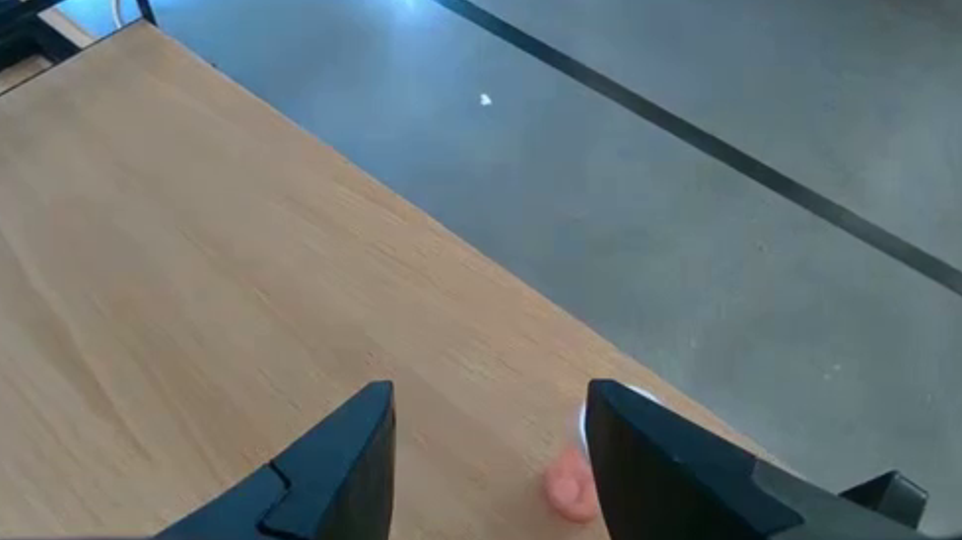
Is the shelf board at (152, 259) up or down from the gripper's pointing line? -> down
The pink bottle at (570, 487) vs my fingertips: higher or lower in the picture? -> Lower
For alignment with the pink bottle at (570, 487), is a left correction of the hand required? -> No
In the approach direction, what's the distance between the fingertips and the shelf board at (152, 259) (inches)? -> 6.2
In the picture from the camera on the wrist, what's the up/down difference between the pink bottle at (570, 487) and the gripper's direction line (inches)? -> down 3.5
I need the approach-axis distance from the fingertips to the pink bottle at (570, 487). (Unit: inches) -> 3.7
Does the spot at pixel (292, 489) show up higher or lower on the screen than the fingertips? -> Lower
